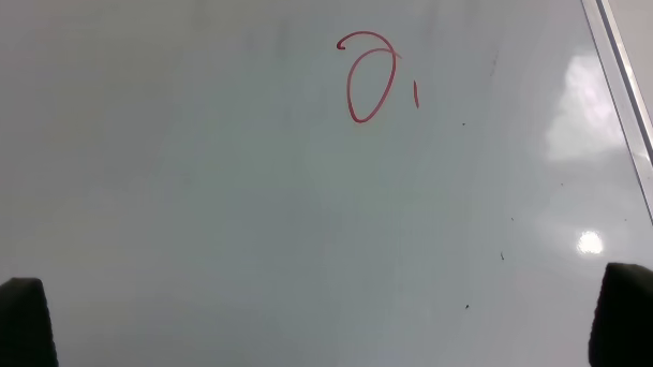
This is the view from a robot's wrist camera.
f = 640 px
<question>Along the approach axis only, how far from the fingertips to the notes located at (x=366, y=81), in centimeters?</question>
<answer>Approx. 35.0 cm.</answer>
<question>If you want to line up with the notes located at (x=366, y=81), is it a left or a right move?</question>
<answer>Confirmed: right.</answer>
